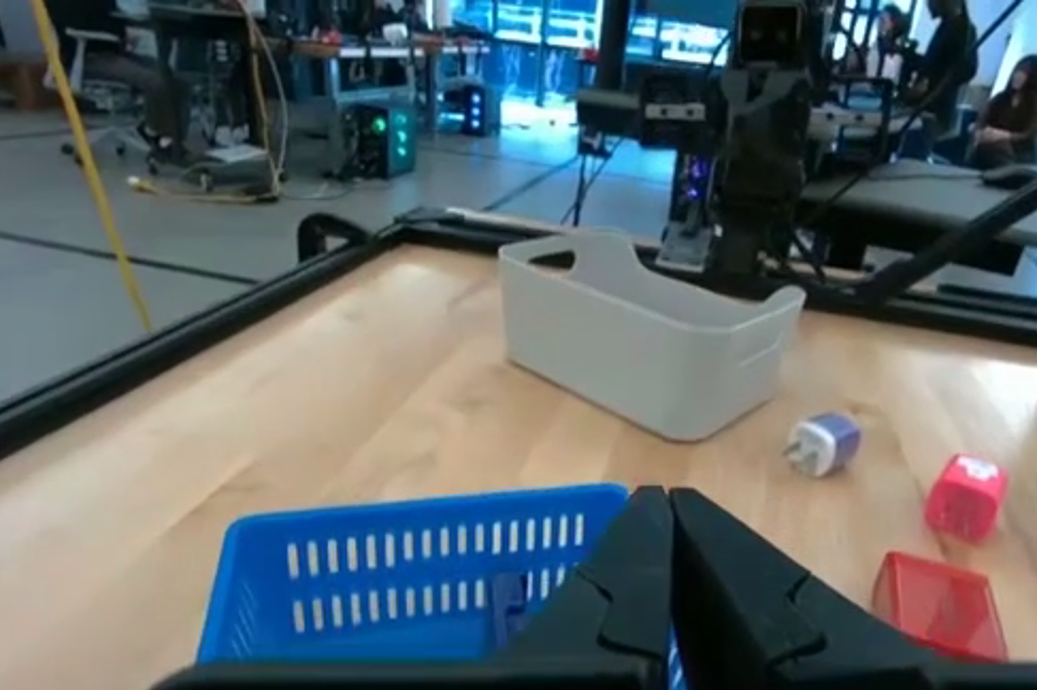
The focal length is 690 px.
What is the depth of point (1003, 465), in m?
0.466
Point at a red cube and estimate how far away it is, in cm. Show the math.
Location: (961, 503)
Edge pixels: (954, 534), (979, 459)
Span in pixels = sqrt((979 - 954)**2 + (534 - 459)**2) = 79 px
Real span ~ 4.4 cm
Depth = focal length * real span / span in pixels = 690 * 4.4 / 79 = 38.4 cm
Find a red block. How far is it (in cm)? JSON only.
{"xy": [931, 597], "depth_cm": 30.0}
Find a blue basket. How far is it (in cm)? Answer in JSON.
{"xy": [350, 584], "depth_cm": 27.0}
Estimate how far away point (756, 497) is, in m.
0.404
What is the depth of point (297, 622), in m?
0.267
